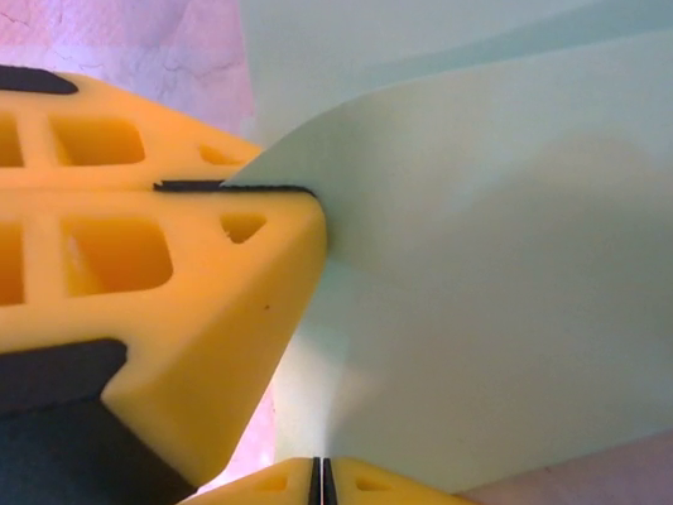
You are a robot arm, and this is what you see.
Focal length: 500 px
Q: lateral offset of the paper at <515, 314> from the end effector's fingertips.
0.022 m right
In this picture, how far from the camera is the paper at <515, 314>?
0.057 m
In the eye-in-hand camera, how far vertically is the paper at <515, 314> from the gripper's approach line?
0.045 m up
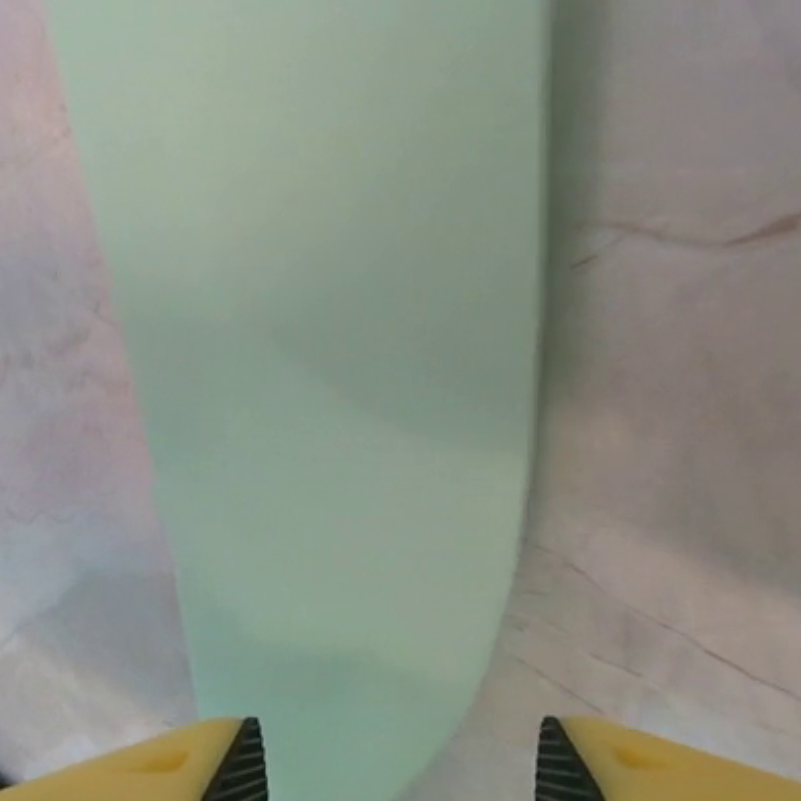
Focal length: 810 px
Q: lateral offset of the paper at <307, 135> from the end effector's fingertips.
0.014 m left
In this picture, how far from the camera is the paper?
0.122 m
In the eye-in-hand camera, how far vertically is the paper from the gripper's approach line?
0.062 m up
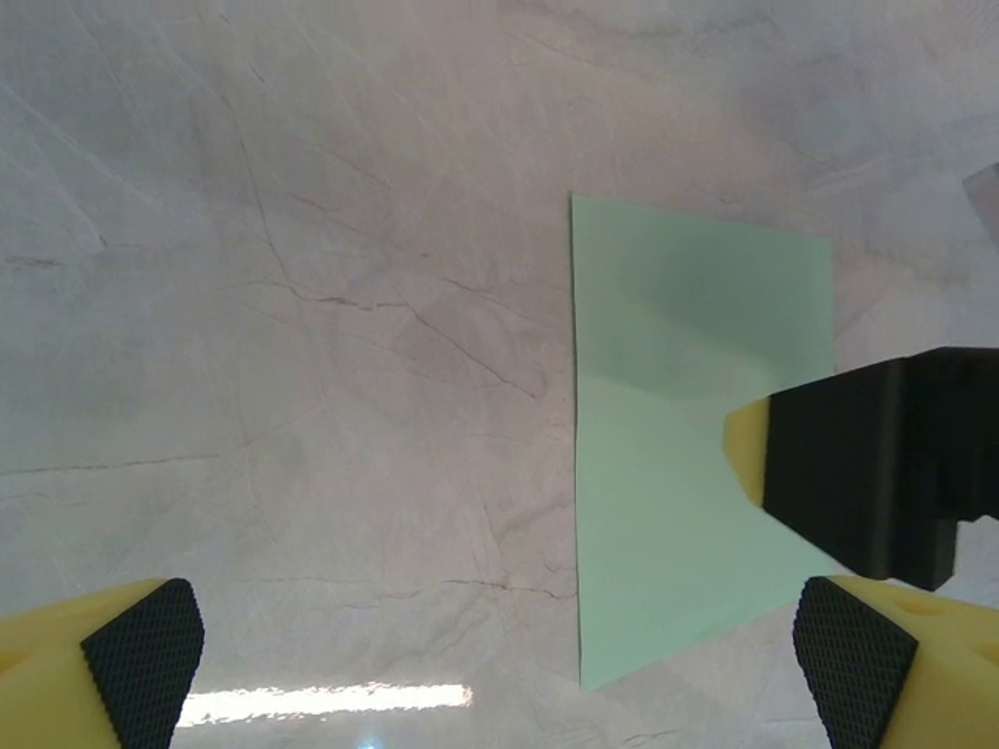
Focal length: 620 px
Q: lateral offset of the paper at <706, 315> from the end effector's fingertips.
0.097 m right
In this picture, how far from the camera is the paper at <706, 315>?
0.275 m
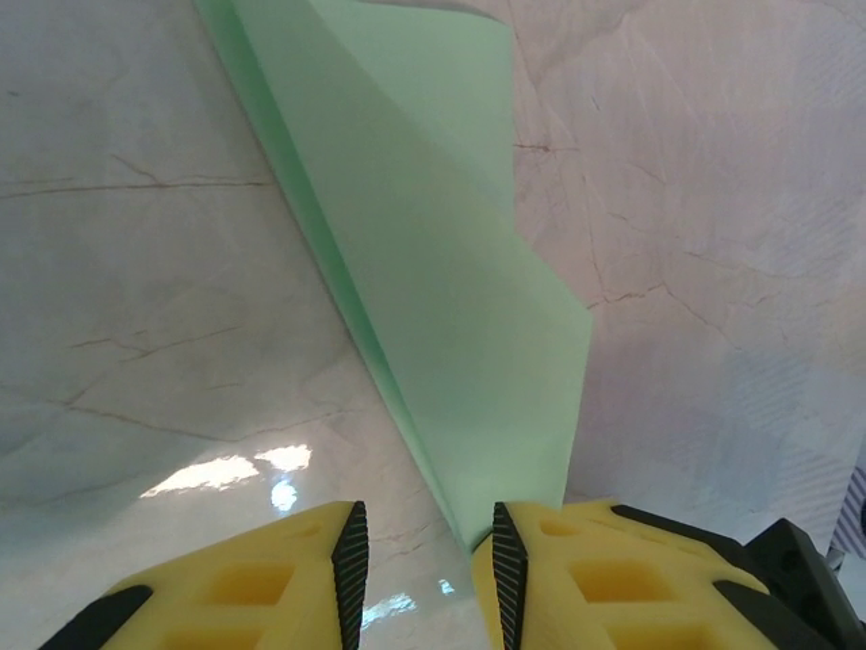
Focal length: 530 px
Q: lateral offset of the paper at <376, 104> from the end effector's fingertips.
0.011 m left
In this picture, how far from the camera is the paper at <376, 104>?
0.108 m
